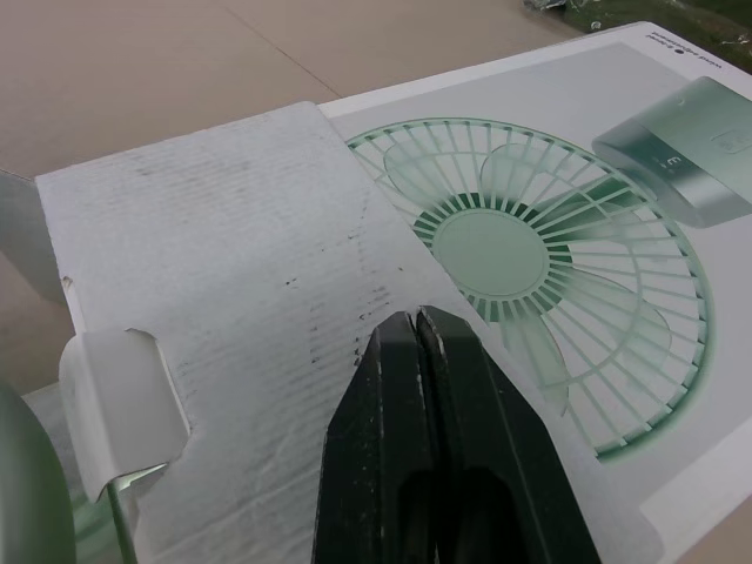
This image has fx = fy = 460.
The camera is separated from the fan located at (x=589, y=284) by 4.5 in.
